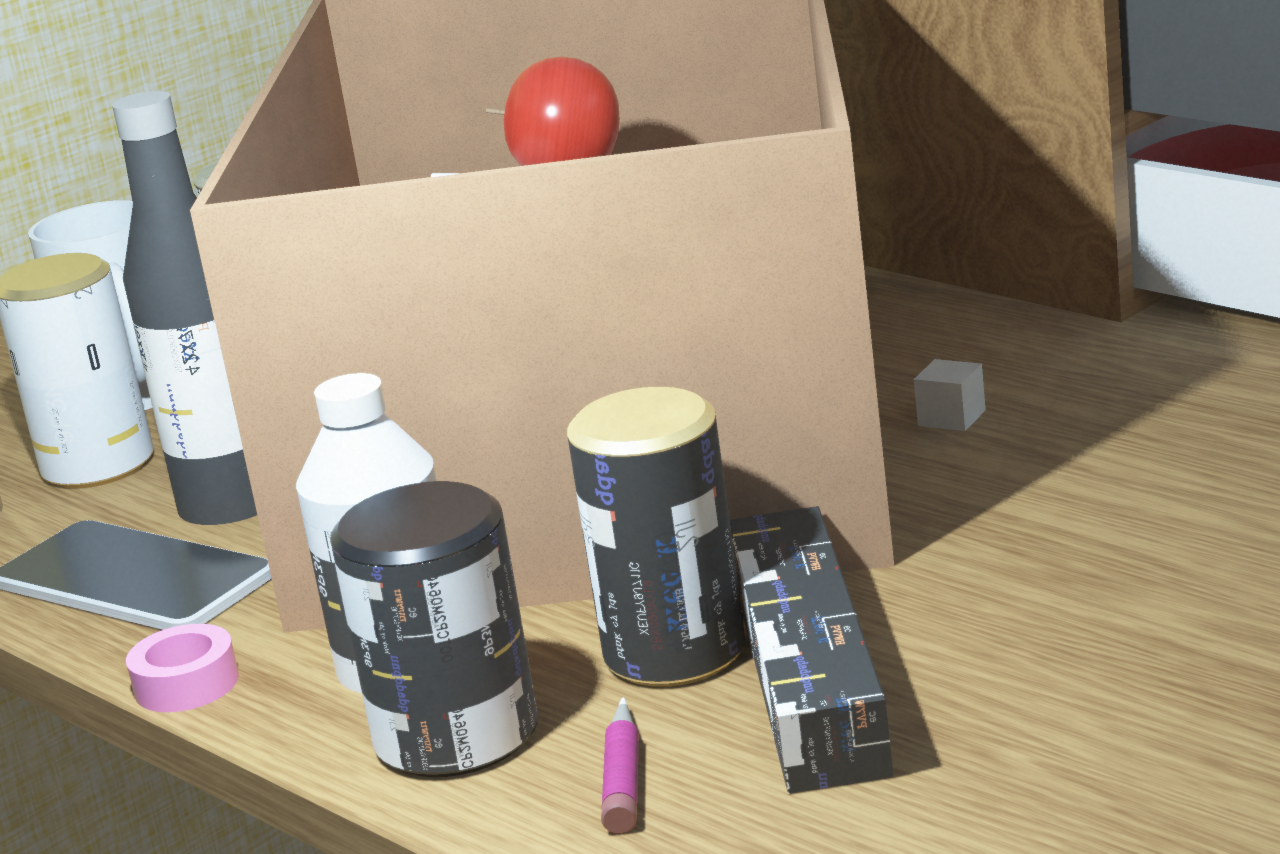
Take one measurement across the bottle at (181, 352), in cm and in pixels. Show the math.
Real span ≈ 23.5 cm
Edge pixels: (132, 95), (214, 524)
Apparent span = √((214 − 132)² + (524 − 95)²) = 437 px
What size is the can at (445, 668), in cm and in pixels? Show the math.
Real span ≈ 12.7 cm
Edge pixels: (407, 484), (467, 773)
Apparent span = √((467 − 407)² + (773 − 484)²) = 295 px
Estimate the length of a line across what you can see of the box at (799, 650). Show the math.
Real span ≈ 4.7 cm
Edge pixels: (755, 662), (862, 635)
Apparent span = √((862 − 755)² + (662 − 635)²) = 110 px
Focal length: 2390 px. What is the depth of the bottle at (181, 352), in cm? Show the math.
Distance from the camera = focal length × real span / apparent span = 2390 × 23.5 / 437 = 128.5 cm
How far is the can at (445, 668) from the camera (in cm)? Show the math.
Distance from the camera = focal length × real span / apparent span = 2390 × 12.7 / 295 = 102.9 cm
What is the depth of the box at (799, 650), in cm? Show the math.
Distance from the camera = focal length × real span / apparent span = 2390 × 4.7 / 110 = 102.1 cm
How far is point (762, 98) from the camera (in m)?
1.465
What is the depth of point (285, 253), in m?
1.093
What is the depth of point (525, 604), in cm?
116.5
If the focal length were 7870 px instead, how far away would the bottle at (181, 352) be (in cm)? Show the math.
Distance from the camera = focal length × real span / apparent span = 7870 × 23.5 / 437 = 423.2 cm
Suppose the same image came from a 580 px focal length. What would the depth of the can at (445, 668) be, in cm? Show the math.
Distance from the camera = focal length × real span / apparent span = 580 × 12.7 / 295 = 25.0 cm
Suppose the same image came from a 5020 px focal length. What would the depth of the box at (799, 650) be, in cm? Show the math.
Distance from the camera = focal length × real span / apparent span = 5020 × 4.7 / 110 = 214.5 cm
